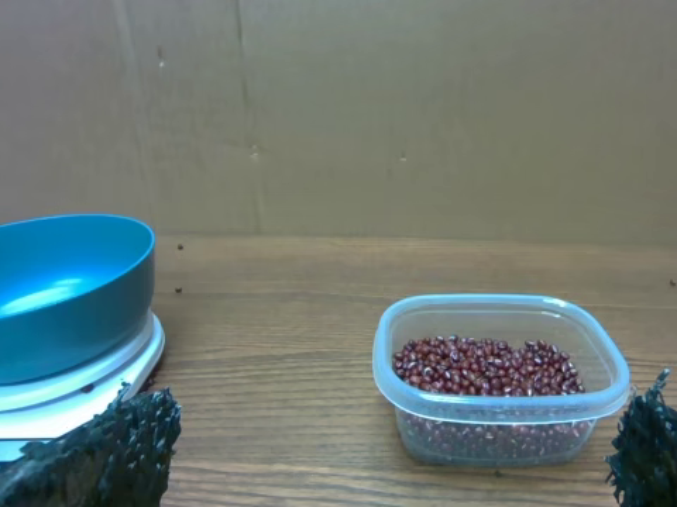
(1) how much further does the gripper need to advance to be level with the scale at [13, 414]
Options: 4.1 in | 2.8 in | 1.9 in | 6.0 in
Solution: 6.0 in
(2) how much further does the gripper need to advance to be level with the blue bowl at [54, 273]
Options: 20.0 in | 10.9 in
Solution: 10.9 in
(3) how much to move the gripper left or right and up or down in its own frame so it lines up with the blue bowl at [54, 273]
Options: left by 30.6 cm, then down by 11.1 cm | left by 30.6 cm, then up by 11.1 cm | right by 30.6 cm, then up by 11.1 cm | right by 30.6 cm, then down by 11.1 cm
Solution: left by 30.6 cm, then down by 11.1 cm
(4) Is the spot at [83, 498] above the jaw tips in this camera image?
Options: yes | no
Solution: no
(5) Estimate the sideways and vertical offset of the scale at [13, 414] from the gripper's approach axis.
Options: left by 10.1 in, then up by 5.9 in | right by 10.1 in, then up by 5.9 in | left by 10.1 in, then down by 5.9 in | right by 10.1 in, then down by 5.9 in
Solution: left by 10.1 in, then down by 5.9 in
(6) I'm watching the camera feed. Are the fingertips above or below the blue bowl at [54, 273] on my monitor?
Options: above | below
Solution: below
